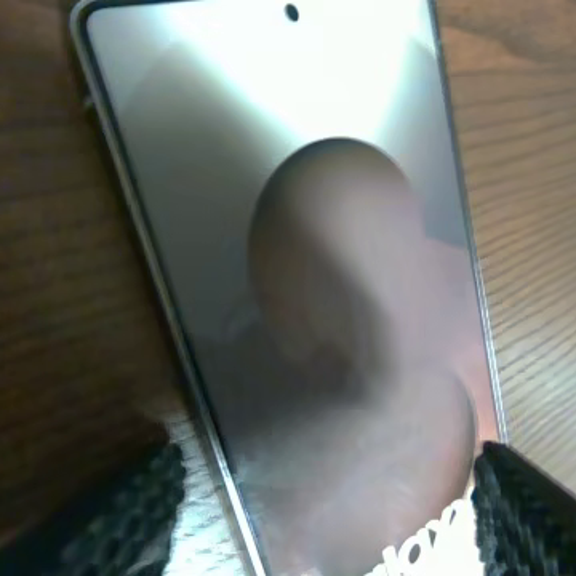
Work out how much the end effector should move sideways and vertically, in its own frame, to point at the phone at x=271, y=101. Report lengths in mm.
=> 9 left, 61 up
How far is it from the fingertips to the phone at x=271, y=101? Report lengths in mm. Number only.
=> 69
